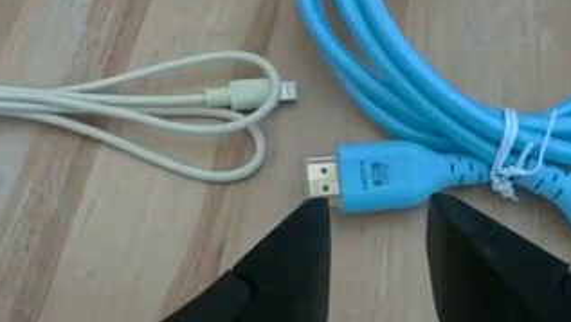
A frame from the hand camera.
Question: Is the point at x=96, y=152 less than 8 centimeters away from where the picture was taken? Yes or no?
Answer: no

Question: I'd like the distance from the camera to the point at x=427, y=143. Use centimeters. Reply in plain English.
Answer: The point at x=427, y=143 appears at a camera distance of 17.6 centimeters.

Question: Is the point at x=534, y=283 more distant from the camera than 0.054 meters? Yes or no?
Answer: yes

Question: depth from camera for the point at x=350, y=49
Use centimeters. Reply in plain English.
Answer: The estimated depth of the point at x=350, y=49 from the camera is 20.0 centimeters.

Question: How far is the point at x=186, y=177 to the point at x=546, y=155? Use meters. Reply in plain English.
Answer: The point at x=186, y=177 and the point at x=546, y=155 are 0.110 meters apart.

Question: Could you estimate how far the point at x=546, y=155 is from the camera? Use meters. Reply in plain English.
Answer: Measured from the camera, the point at x=546, y=155 is 0.165 meters away.

